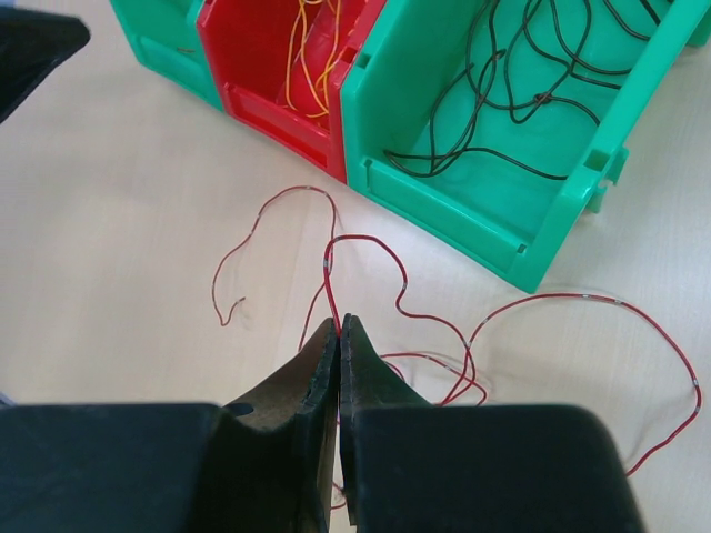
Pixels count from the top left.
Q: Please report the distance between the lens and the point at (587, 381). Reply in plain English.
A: The point at (587, 381) has a depth from the camera of 8.7 inches.
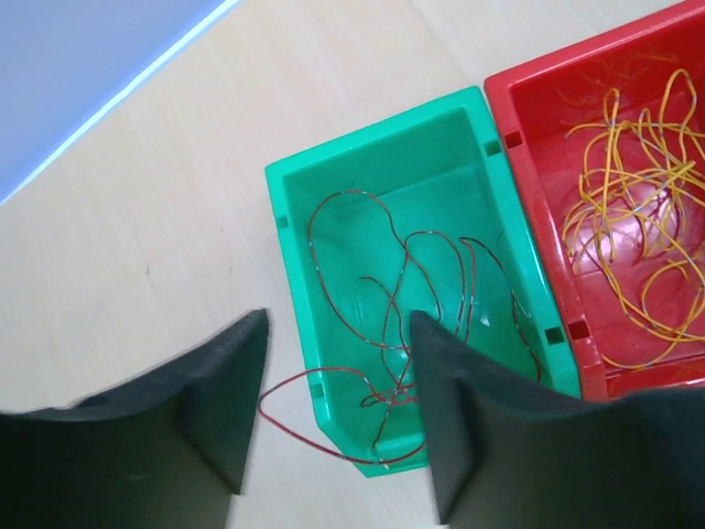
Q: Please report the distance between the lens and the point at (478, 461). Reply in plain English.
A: The point at (478, 461) has a depth from the camera of 2.8 inches.
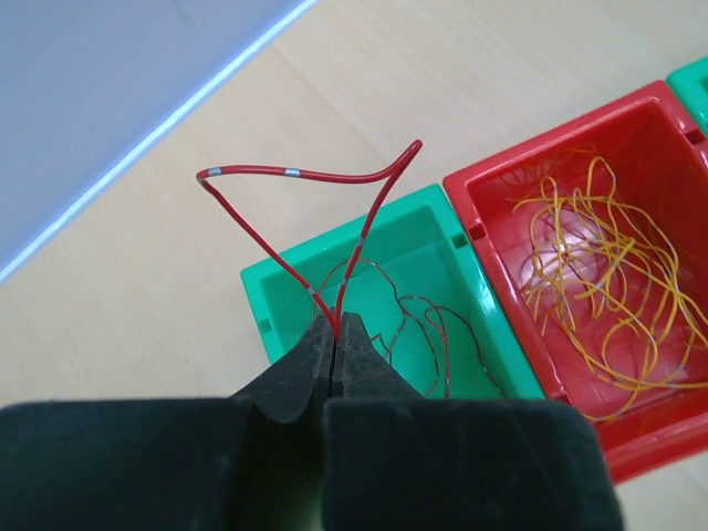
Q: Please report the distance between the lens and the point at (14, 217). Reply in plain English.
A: The point at (14, 217) has a depth from the camera of 13.5 inches.
